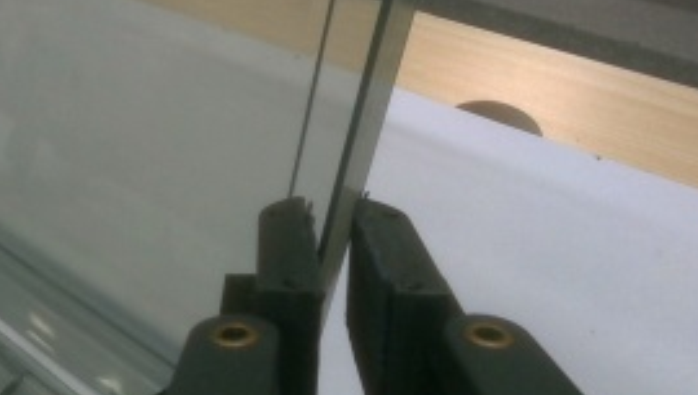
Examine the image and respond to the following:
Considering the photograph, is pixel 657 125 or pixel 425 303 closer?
pixel 425 303

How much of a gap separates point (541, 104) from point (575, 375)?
0.528 ft

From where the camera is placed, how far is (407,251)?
88 mm

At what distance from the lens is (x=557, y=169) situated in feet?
0.824

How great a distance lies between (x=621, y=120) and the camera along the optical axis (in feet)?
0.995

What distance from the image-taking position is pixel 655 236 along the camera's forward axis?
0.751 feet

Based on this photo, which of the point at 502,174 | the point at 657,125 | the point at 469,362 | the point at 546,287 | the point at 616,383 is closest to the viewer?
the point at 469,362

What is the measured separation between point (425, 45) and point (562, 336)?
202 mm

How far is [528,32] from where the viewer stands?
1506 mm

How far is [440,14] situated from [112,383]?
60.08 inches

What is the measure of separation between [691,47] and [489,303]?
153.1 centimetres

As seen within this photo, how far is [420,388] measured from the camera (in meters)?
0.080

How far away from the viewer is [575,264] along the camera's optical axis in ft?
0.722

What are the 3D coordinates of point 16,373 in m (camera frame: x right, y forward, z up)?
(-0.114, 0.178, -0.061)

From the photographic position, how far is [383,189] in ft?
0.792

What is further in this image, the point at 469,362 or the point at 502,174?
the point at 502,174

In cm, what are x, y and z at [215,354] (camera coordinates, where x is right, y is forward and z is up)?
(-1.6, 6.5, -1.9)

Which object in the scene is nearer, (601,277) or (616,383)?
(616,383)

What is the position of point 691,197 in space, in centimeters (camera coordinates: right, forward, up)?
(13.5, 24.2, 0.0)

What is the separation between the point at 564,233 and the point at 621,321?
39 millimetres

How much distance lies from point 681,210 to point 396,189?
0.110 meters

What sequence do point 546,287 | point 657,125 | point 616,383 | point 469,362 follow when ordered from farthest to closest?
1. point 657,125
2. point 546,287
3. point 616,383
4. point 469,362

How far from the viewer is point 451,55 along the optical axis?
1.106 feet
